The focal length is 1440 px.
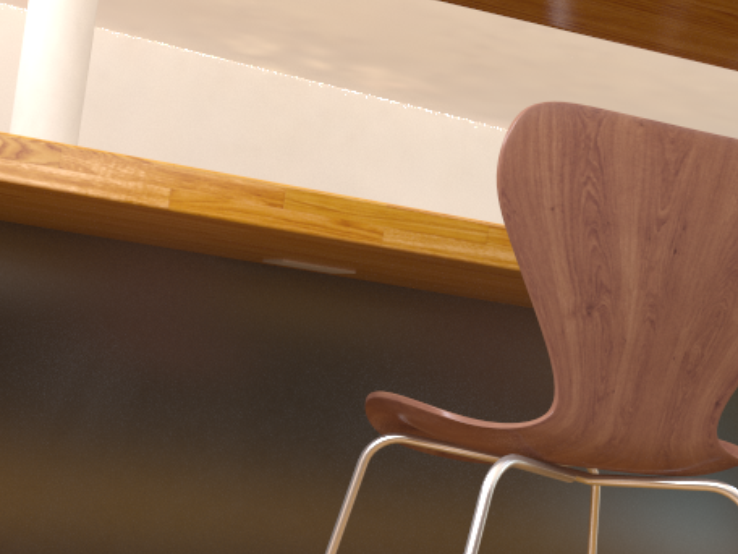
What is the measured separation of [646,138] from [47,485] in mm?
1187

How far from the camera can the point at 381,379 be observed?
7.79 feet

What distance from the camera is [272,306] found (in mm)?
2301

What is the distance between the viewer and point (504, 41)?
943 cm

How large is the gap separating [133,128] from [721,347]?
9.60 metres

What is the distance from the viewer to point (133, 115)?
35.1ft

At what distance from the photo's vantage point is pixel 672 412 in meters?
1.41

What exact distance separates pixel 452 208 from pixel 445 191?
0.14 metres

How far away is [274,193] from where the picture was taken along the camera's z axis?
1.54 meters

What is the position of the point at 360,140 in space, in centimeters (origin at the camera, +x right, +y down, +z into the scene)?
(-8, -107, 1142)

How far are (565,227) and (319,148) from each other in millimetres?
10006

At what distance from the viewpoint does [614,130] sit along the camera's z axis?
1.34m

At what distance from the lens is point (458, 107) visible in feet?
37.4

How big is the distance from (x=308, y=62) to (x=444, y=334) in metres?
8.47

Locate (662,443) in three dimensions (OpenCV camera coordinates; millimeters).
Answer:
(285, 162, 1418)

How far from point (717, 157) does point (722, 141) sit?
0.05ft

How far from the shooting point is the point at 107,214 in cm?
168

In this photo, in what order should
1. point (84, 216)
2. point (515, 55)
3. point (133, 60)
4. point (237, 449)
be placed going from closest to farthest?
point (84, 216), point (237, 449), point (515, 55), point (133, 60)

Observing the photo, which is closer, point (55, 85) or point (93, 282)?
point (93, 282)

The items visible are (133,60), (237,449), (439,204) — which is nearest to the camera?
(237,449)

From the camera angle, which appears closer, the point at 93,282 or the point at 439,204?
the point at 93,282

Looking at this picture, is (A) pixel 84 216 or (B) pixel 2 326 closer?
(A) pixel 84 216

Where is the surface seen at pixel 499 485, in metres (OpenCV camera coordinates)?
(0.22, 0.36, 2.46)
